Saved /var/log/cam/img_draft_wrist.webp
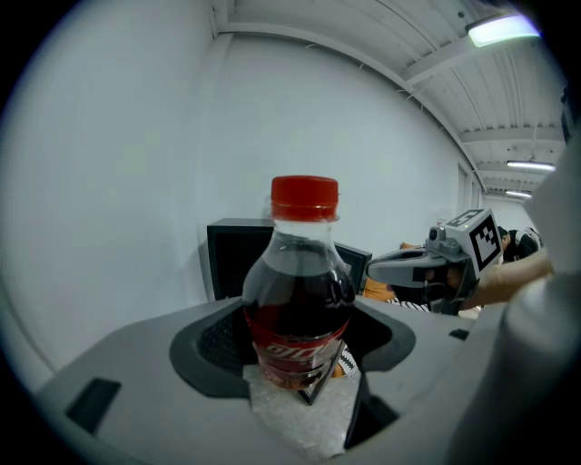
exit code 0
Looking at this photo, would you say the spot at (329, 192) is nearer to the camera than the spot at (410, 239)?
yes

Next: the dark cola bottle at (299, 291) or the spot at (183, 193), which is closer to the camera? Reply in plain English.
The dark cola bottle at (299, 291) sits closer.

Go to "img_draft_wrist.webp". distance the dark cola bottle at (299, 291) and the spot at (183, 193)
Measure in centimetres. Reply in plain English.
Around 101.2 cm.

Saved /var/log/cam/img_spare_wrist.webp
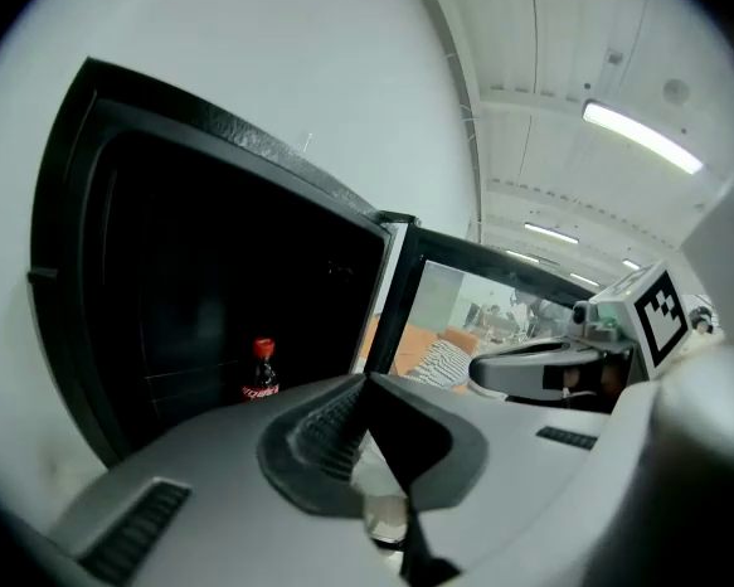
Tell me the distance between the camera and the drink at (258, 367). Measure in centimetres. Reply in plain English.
25.7 cm, roughly.

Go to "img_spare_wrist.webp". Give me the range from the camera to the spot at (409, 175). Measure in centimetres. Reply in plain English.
The spot at (409, 175) sits about 100.0 cm away.

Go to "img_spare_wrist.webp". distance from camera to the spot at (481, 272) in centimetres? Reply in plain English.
I'd estimate 27.6 cm.

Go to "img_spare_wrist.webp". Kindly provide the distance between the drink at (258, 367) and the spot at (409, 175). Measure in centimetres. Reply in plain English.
Estimated: 117.8 cm.

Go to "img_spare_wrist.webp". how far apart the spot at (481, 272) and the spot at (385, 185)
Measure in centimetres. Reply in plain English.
They're about 76.4 cm apart.

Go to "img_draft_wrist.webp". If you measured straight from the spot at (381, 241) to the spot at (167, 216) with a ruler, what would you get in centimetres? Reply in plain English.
Close to 181.3 cm.

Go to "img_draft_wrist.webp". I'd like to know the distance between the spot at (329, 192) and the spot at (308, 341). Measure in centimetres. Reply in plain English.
I get 9.3 cm.

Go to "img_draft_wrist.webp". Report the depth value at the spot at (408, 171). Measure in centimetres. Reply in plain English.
Its depth is about 121.0 cm.

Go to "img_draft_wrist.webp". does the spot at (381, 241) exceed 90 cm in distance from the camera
yes

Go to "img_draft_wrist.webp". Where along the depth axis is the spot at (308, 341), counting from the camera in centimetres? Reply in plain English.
Maybe 7.4 cm.

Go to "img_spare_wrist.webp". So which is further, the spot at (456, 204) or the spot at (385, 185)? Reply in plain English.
That would be the spot at (456, 204).

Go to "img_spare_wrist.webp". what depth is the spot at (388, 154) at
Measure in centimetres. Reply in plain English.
Close to 77.0 cm.

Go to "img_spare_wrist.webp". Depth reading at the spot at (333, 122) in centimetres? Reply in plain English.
It's about 47.4 cm away.

